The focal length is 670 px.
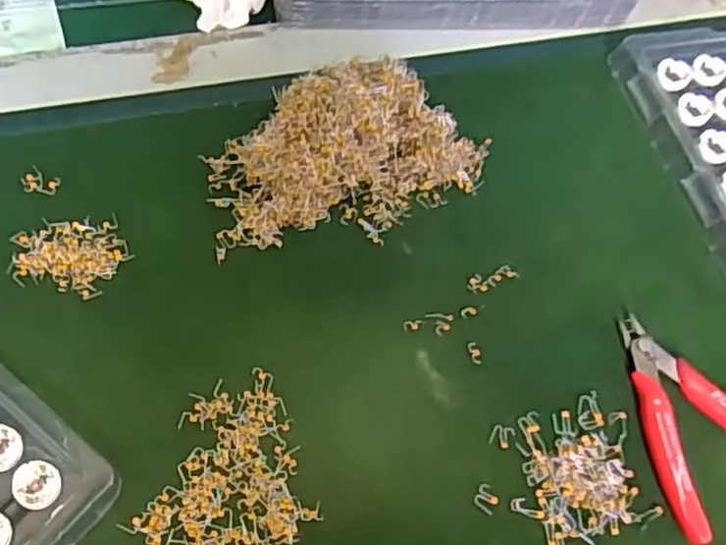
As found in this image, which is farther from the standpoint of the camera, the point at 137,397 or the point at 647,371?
the point at 647,371

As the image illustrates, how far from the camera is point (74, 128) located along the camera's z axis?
1.369ft

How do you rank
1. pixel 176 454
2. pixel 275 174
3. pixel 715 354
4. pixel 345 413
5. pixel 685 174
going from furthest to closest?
1. pixel 685 174
2. pixel 715 354
3. pixel 275 174
4. pixel 345 413
5. pixel 176 454

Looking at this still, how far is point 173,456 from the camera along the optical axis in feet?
1.080

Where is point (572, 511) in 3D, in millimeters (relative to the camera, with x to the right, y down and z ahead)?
(106, 126, 370)

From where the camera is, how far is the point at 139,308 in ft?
1.204

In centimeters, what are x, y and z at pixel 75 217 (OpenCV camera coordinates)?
(-17.3, -3.4, 38.4)

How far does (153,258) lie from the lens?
15.12 inches

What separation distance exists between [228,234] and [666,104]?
0.309 metres

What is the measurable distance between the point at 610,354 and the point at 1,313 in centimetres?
34.9

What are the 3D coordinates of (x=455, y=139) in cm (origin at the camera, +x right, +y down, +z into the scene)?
(5.3, -8.1, 45.8)

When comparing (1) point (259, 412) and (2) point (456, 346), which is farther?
(2) point (456, 346)

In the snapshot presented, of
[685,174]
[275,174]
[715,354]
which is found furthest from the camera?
[685,174]

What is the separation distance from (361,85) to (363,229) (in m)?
0.082

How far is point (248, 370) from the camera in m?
0.364

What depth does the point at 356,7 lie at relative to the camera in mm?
502

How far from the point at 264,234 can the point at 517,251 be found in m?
0.157

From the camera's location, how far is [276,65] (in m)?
0.487

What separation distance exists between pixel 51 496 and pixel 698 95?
49.3cm

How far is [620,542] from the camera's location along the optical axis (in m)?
0.369

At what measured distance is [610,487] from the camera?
0.381 meters

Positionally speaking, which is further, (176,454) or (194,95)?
(194,95)

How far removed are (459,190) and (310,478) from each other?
0.212m
